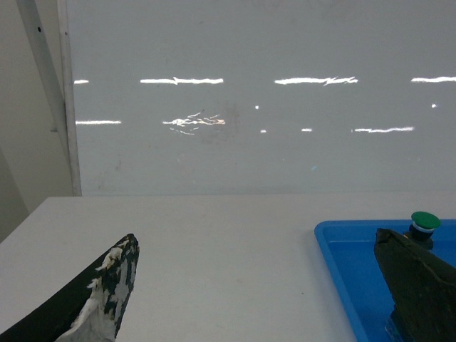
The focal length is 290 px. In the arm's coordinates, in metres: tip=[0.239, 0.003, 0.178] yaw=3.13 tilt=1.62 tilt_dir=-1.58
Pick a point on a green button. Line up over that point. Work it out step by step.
Green button: at (425, 220)
Going straight down, the gripper lands: below the picture
Gap right in the picture: about 0.273 m
Gap up in the picture: about 0.264 m
Picture right, in the arm's axes = (cos(yaw), sin(yaw)) = (cos(3.13), sin(3.13)) = (-1.000, 0.012)
Picture up, in the arm's axes = (-sin(yaw), cos(yaw)) = (-0.012, -1.000)
Move = gap right * picture right + gap up * picture up = 0.273 * (-1.000, 0.012) + 0.264 * (-0.012, -1.000) = (-0.276, -0.261) m
Target = tip + move = (0.239, 0.003) + (-0.276, -0.261) = (-0.037, -0.258) m
Distance to move = sqrt((-0.276)^2 + (-0.261)^2) = 0.380 m
Lined up to begin with (within 0.02 m)? 0.380 >= 0.02, so no
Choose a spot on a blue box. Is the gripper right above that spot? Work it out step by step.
Blue box: at (342, 257)
Going straight down, the gripper lands: below the picture
Gap right in the picture: about 0.166 m
Gap up in the picture: about 0.272 m
Picture right, in the arm's axes = (cos(yaw), sin(yaw)) = (cos(3.13), sin(3.13)) = (-1.000, 0.012)
Picture up, in the arm's axes = (-sin(yaw), cos(yaw)) = (-0.012, -1.000)
Move = gap right * picture right + gap up * picture up = 0.166 * (-1.000, 0.012) + 0.272 * (-0.012, -1.000) = (-0.169, -0.270) m
Target = tip + move = (0.239, 0.003) + (-0.169, -0.270) = (0.070, -0.267) m
Distance to move = sqrt((-0.169)^2 + (-0.270)^2) = 0.319 m
Lined up (within 0.02 m)? 0.319 >= 0.02, so no
